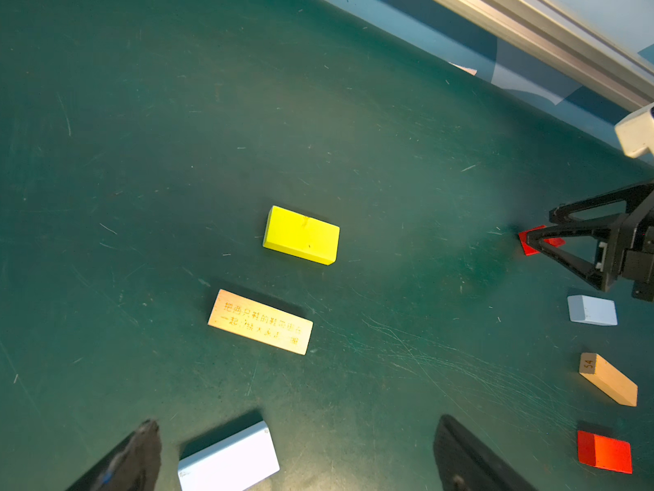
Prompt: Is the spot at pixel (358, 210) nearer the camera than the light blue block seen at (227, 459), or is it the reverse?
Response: light blue block seen at (227, 459)

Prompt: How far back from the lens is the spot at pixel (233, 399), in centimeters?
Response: 18.5

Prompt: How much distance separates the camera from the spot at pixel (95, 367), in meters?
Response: 0.157

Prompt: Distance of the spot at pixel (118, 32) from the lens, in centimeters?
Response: 21.1

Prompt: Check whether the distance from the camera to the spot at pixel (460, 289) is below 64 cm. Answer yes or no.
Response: yes

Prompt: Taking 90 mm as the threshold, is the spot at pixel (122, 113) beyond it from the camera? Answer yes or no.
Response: yes

